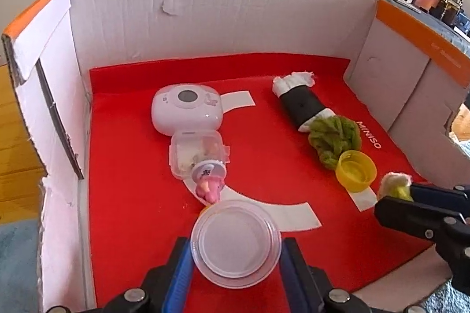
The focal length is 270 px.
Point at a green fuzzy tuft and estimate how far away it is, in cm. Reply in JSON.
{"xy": [332, 136], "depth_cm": 18.4}
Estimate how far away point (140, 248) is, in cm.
13.6
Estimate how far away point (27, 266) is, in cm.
11.7
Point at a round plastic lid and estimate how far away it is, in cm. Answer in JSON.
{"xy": [236, 243], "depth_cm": 12.5}
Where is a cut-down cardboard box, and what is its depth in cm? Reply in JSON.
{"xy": [412, 80], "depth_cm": 19.6}
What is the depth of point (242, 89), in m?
0.234
